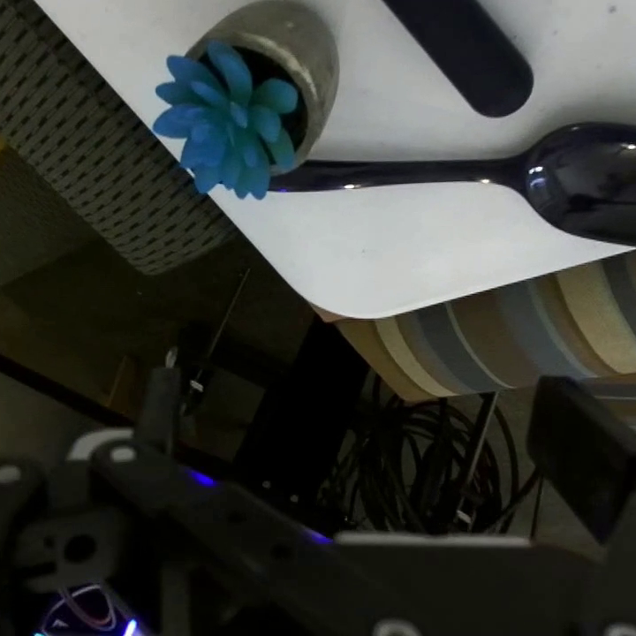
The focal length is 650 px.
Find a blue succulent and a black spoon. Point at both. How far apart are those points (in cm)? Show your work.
Blue succulent: at (219, 116), depth: about 24.0 cm
Black spoon: at (635, 186), depth: about 24.1 cm
Offset in the image plane: about 15.7 cm
Depth offset = 24.1 - 24.0 = 0.1 cm
Straight-line distance = sqrt(offset in the image plane^2 + depth offset^2) = sqrt(15.7^2 + 0.1^2) = 15.7 cm
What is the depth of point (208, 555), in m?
0.085
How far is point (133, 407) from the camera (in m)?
1.923
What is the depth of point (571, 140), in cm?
24.8
